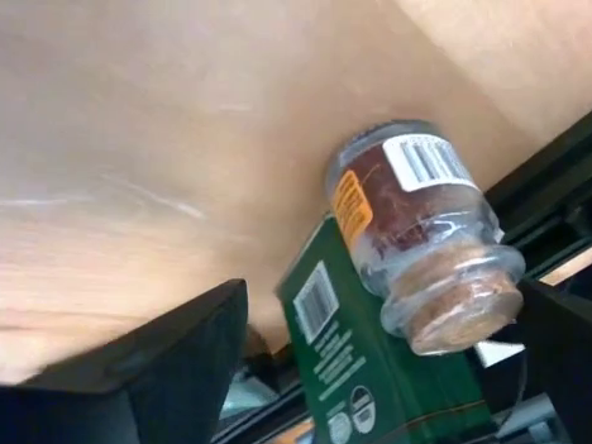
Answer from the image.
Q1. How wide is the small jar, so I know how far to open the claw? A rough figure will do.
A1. 4 centimeters

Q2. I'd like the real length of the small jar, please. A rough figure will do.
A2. 7 centimeters

